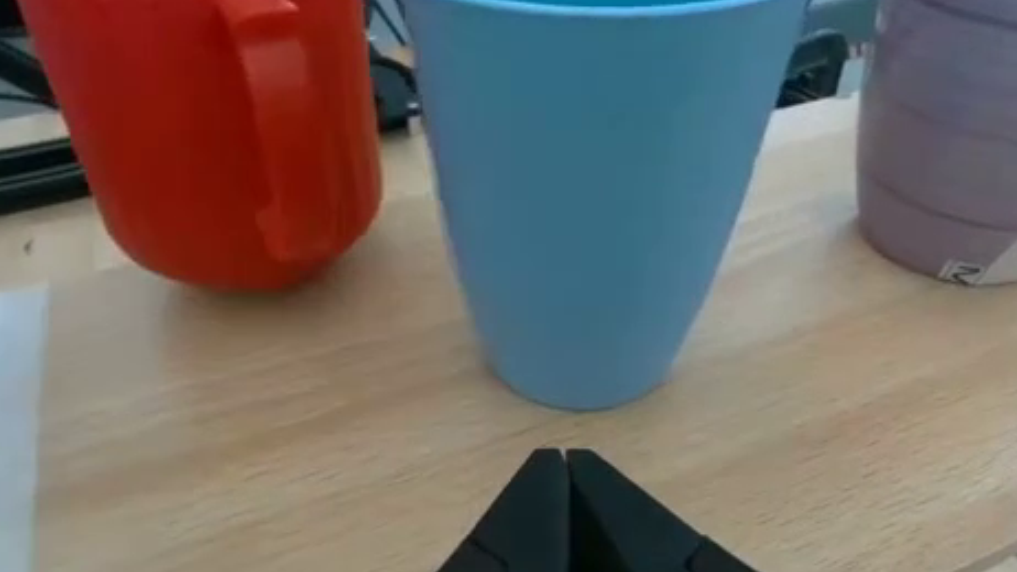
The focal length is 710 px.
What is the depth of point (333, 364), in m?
0.202
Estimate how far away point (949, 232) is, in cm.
20.7
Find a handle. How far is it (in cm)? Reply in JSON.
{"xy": [298, 218], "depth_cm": 18.3}
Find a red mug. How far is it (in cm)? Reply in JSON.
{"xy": [199, 45], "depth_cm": 15.5}
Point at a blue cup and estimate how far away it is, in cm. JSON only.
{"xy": [606, 56], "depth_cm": 11.0}
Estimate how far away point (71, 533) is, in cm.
16.0
